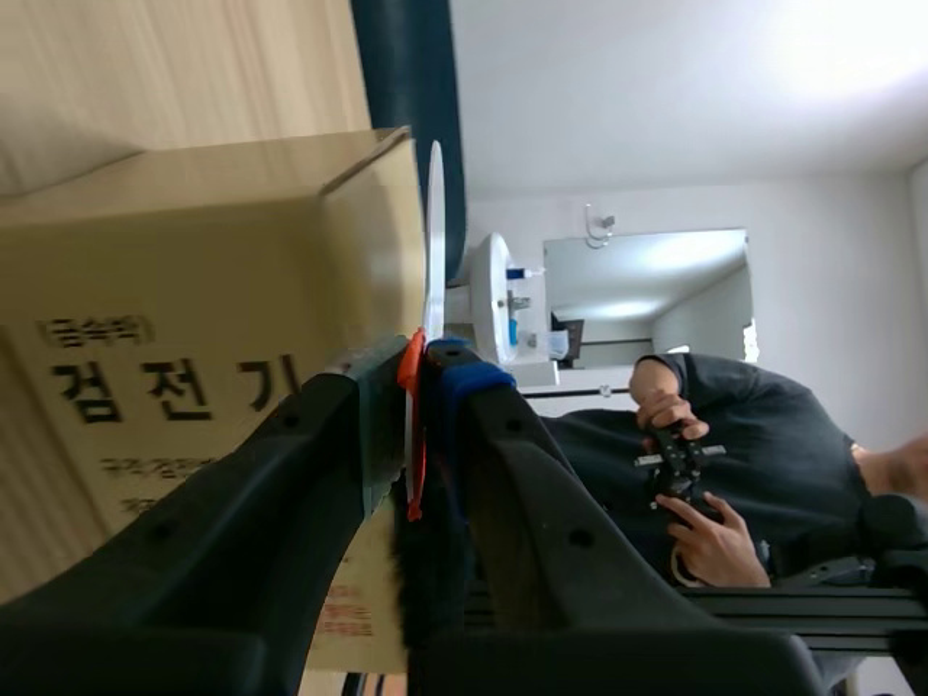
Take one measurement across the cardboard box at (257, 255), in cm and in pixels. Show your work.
Actual size ~ 13.7 cm
Edges: (29, 382), (414, 169)
Size in pixels = sqrt((414 - 29)**2 + (382 - 169)**2) = 440 px
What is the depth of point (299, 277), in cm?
13.5
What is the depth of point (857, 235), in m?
2.533
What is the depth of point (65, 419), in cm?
16.6
